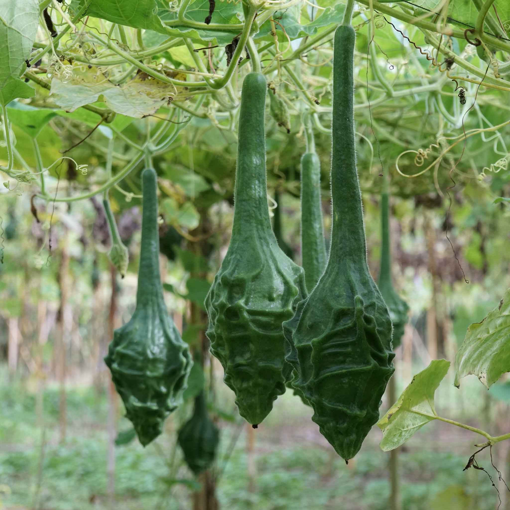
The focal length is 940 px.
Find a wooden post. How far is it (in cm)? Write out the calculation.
Pixel: (112, 400)
Endpoints: (110, 506), (112, 266)
Size in pixels = sqrt((112 - 110)**2 + (506 - 266)**2) = 240 px
Real size ~ 85.9 cm
Depth = focal length * real size / size in pixels = 940 * 85.9 / 240 = 336.4 cm
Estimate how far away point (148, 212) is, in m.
1.096
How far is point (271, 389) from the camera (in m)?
0.814
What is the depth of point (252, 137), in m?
0.846
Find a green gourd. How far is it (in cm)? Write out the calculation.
Pixel: (345, 297)
Endpoints: (342, 456), (345, 25)
Size in pixels = sqrt((345 - 342)**2 + (456 - 25)**2) = 431 px
Real size ~ 34.8 cm
Depth = focal length * real size / size in pixels = 940 * 34.8 / 431 = 75.9 cm
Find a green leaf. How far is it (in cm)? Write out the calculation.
Pixel: (113, 96)
Endpoints: (51, 92), (166, 98)
Size in pixels = sqrt((166 - 51)**2 + (98 - 92)**2) = 115 px
Real size ~ 12.2 cm
Depth = focal length * real size / size in pixels = 940 * 12.2 / 115 = 99.7 cm
